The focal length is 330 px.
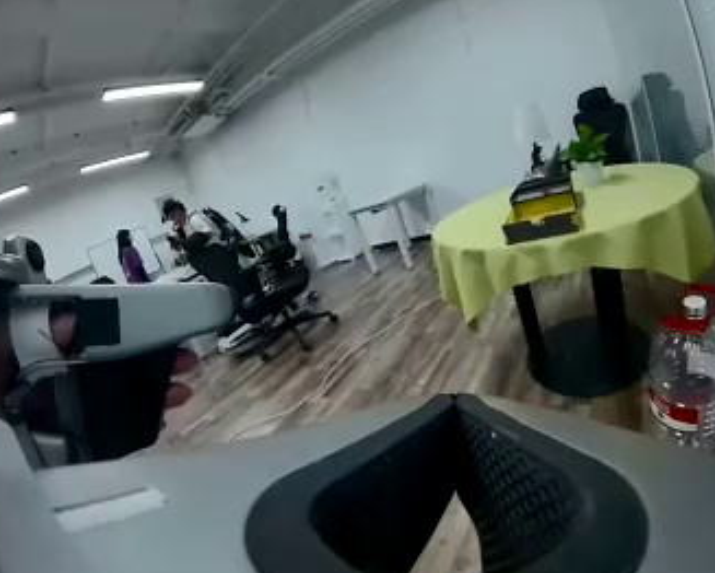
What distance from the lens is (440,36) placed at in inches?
114.54

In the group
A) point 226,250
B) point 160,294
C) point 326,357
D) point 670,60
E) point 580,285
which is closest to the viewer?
point 160,294

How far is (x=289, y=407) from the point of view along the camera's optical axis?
2.022 meters

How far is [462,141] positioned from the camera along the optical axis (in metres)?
3.316

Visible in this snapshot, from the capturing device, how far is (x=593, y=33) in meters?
1.947

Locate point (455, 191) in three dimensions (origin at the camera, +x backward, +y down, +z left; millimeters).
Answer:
(-3646, -1112, -1129)

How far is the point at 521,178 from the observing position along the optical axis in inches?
120.98

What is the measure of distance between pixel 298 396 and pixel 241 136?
5.262m

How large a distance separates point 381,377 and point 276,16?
4.540m

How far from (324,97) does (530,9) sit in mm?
2930

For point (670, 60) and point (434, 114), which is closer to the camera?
point (670, 60)

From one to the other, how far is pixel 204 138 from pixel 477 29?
237.02 inches

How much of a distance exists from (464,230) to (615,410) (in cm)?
85.2

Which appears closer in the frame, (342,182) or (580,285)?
(580,285)

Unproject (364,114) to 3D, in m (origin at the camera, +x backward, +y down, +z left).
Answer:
(-3.970, -2.199, 0.001)

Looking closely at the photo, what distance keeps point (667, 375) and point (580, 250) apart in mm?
449

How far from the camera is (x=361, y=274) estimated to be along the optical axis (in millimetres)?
3973

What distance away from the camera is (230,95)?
187.54 inches

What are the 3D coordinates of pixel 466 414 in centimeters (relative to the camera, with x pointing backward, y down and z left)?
(-10.0, 4.2, -3.3)

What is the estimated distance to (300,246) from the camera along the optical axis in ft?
18.224

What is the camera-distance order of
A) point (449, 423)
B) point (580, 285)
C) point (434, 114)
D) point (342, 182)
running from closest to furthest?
point (449, 423) < point (580, 285) < point (434, 114) < point (342, 182)

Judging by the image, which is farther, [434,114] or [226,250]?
[434,114]

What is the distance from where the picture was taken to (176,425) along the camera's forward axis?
238.3cm
